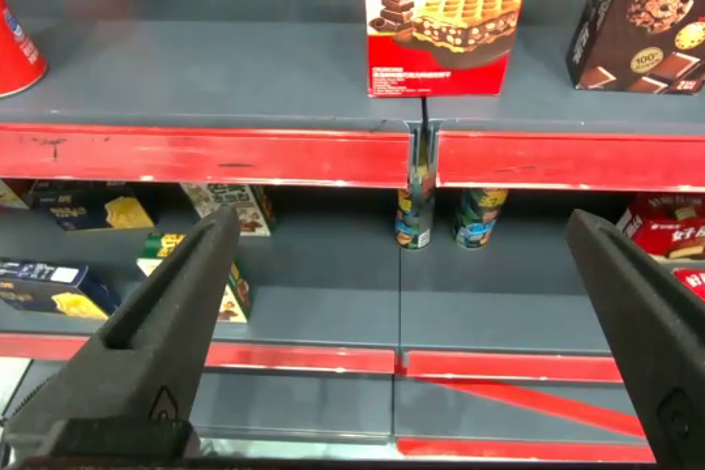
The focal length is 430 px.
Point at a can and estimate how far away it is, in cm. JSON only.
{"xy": [479, 204], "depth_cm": 67.2}
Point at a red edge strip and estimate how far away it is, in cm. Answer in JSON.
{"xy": [33, 346], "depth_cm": 67.6}
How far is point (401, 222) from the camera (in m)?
0.704
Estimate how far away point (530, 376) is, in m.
0.688
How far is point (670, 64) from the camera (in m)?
0.311
